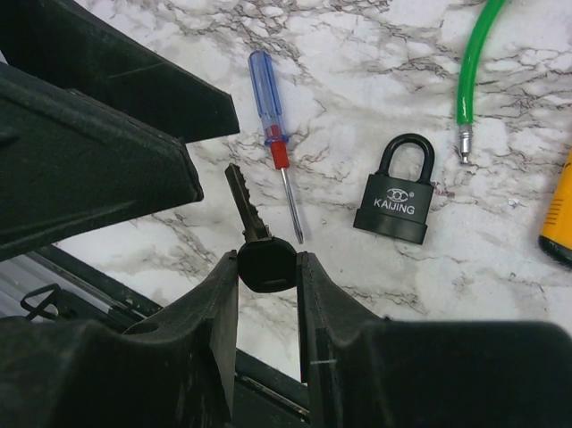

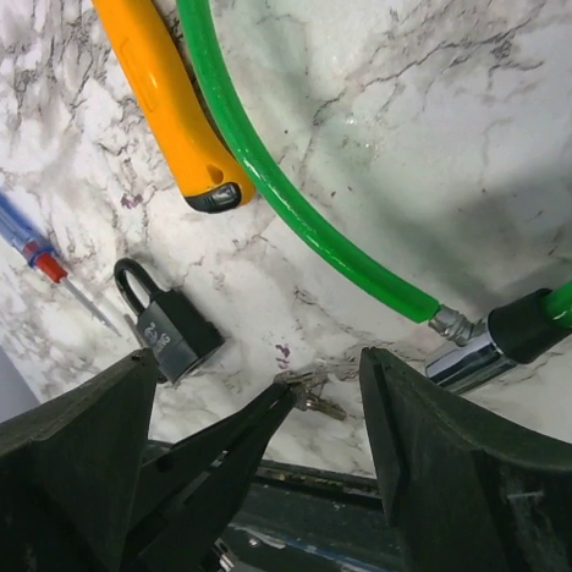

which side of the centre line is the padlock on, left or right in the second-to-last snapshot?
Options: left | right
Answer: right
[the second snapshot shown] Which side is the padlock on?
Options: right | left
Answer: left
